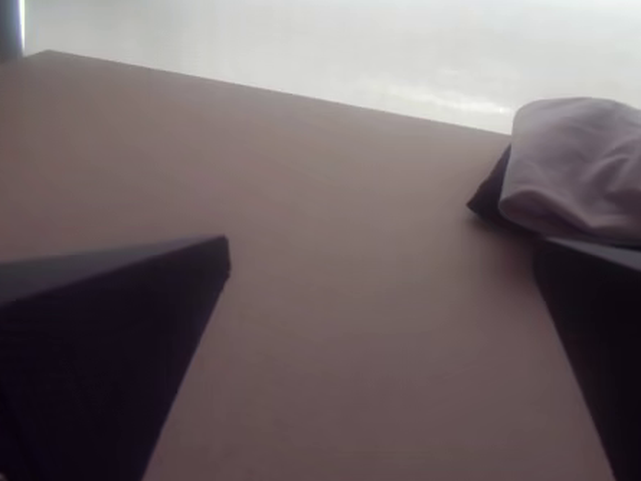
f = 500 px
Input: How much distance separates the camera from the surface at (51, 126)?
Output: 20.5 inches
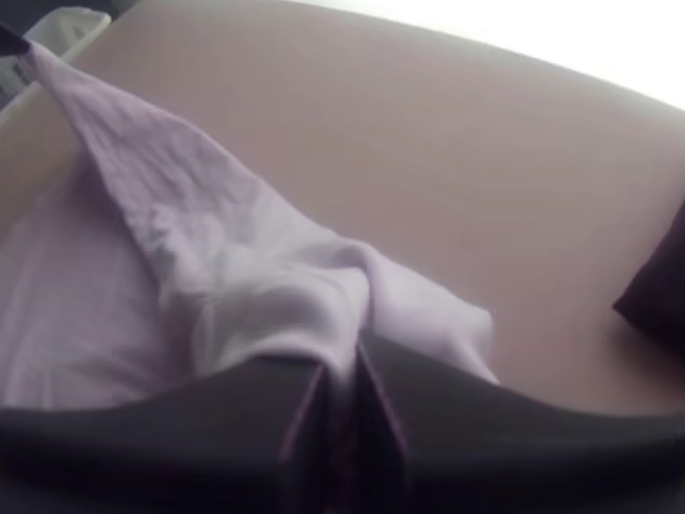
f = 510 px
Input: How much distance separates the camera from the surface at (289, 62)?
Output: 19.7 inches
